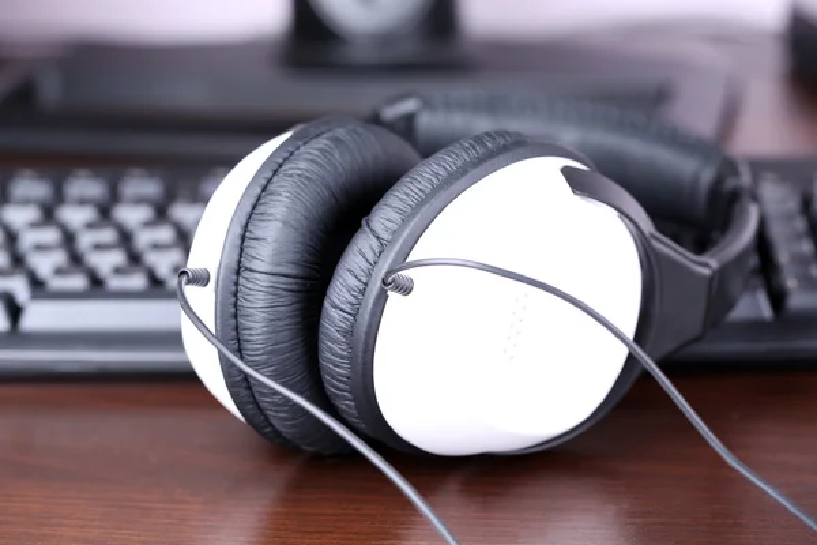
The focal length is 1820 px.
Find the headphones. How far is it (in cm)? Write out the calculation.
Location: (460, 318)
Opposite edges: (183, 318), (755, 220)
Size in the image = sqrt((755 - 183)**2 + (318 - 220)**2) = 580 px
Real size ~ 17.5 cm
Distance = focal length * real size / size in the image = 1820 * 17.5 / 580 = 54.9 cm
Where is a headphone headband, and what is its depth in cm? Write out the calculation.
Location: (622, 160)
Opposite edges: (399, 97), (756, 228)
Size in the image = sqrt((756 - 399)**2 + (228 - 97)**2) = 380 px
Real size ~ 14.5 cm
Distance = focal length * real size / size in the image = 1820 * 14.5 / 380 = 69.4 cm
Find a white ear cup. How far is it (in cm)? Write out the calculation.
Location: (507, 326)
Opposite edges: (425, 448), (580, 165)
Size in the image = sqrt((580 - 425)**2 + (448 - 165)**2) = 323 px
Real size ~ 9.6 cm
Distance = focal length * real size / size in the image = 1820 * 9.6 / 323 = 54.1 cm
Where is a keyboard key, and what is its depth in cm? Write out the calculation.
Location: (100, 312)
Opposite edges: (21, 314), (179, 312)
Size in the image = sqrt((179 - 21)**2 + (314 - 312)**2) = 158 px
Real size ~ 5.4 cm
Distance = focal length * real size / size in the image = 1820 * 5.4 / 158 = 62.2 cm
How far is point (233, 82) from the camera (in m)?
0.90
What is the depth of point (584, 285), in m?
0.56
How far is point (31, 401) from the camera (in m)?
0.62
